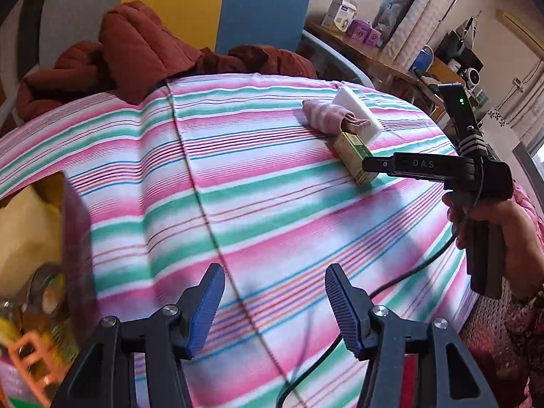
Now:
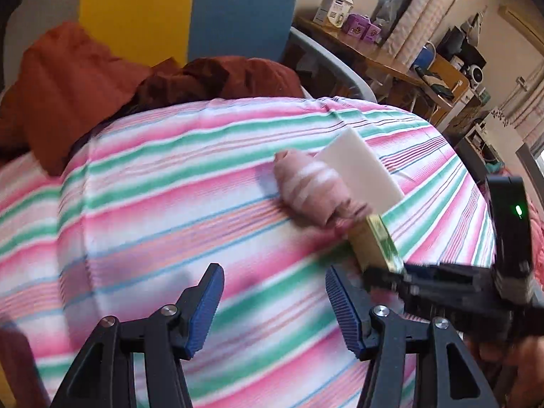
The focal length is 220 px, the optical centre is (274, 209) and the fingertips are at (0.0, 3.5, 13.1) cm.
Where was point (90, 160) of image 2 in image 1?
[172, 93]
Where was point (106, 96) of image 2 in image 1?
[181, 58]
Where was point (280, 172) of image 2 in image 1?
[307, 107]
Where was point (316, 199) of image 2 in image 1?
[332, 113]
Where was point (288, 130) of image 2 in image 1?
[310, 95]
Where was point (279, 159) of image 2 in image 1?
[305, 102]
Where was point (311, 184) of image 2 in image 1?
[327, 108]
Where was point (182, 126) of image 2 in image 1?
[240, 83]
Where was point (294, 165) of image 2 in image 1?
[315, 103]
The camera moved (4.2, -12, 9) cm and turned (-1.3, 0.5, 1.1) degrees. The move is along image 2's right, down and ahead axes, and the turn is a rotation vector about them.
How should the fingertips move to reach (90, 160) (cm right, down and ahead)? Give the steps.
Same point in image 1: (172, 93)
Lens distortion: too large to triangulate
Depth by eye ~ 17.1 cm
Right of the camera ~ -19.8 cm
Down from the camera ~ -5.3 cm
From the fingertips = (right, down, depth) - fingertips = (-19.8, -5.3, 17.1) - (0.0, 3.5, 13.1) = (-19.8, -8.8, 4.0) cm
Between the fingers? no
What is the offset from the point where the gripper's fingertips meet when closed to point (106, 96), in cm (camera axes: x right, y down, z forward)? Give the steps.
Same point in image 1: (181, 58)
Lens distortion: too large to triangulate
Depth by eye ~ 17.9 cm
Right of the camera ~ -20.1 cm
Down from the camera ~ -13.4 cm
From the fingertips = (right, down, depth) - fingertips = (-20.1, -13.4, 17.9) - (0.0, 3.5, 13.1) = (-20.1, -16.9, 4.8) cm
Between the fingers? no
